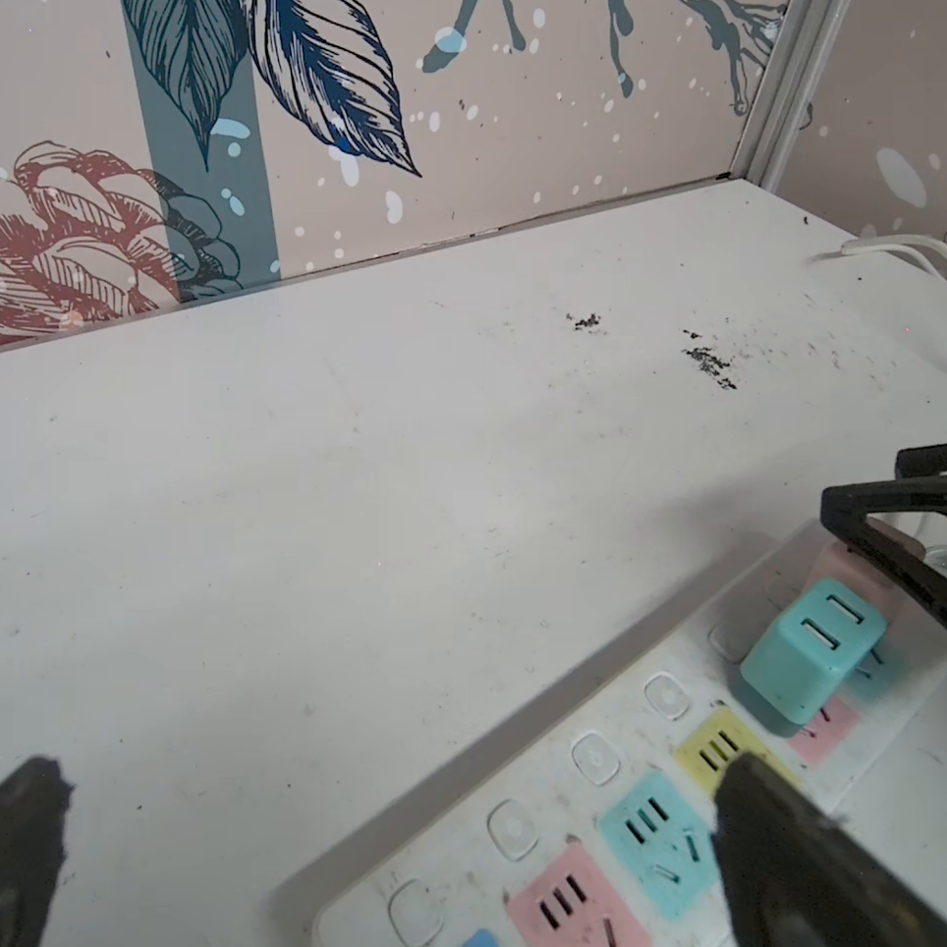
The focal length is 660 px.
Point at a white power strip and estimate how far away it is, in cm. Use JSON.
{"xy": [414, 916], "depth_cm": 21.2}
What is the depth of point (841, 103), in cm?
67.8
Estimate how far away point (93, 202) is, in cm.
48.6
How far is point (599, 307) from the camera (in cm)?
53.3
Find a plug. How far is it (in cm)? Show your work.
Position in the image: (813, 645)
Opposite edges: (766, 700), (858, 594)
Size in the image = sqrt((858 - 766)^2 + (700 - 594)^2) = 140 px
Physical size: about 5.1 cm
Distance = focal length * physical size / size in the image = 660 * 5.1 / 140 = 24.0 cm
